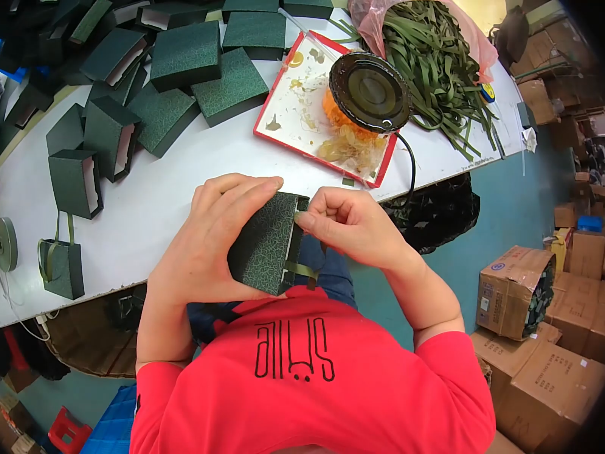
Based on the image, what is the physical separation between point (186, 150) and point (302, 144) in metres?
0.163

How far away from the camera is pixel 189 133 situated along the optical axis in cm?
27.8

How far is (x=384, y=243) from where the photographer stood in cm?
21.8

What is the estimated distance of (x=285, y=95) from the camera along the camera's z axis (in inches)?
11.52

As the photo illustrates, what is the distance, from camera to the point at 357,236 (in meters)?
0.215

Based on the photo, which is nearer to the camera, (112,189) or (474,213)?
(112,189)

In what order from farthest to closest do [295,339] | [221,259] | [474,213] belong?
[474,213], [295,339], [221,259]

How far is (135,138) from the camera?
9.09 inches

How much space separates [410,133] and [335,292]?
331 mm

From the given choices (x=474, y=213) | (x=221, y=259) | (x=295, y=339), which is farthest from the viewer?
(x=474, y=213)

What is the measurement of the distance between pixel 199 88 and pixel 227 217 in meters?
0.206

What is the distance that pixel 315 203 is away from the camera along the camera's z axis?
0.761ft

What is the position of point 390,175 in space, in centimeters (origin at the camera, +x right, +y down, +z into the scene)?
(13.9, -8.0, 34.2)

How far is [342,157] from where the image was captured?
30.5cm

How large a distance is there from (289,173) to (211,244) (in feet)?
0.554

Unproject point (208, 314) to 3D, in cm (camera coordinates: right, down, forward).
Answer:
(-18.0, 17.1, 40.4)

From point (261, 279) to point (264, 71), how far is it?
29.7cm

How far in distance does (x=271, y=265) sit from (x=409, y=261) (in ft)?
0.478

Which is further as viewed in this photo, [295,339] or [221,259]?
[295,339]

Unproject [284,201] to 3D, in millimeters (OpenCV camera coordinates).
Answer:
(-16, -22, 199)

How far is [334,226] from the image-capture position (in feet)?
0.711

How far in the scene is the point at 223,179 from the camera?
205mm
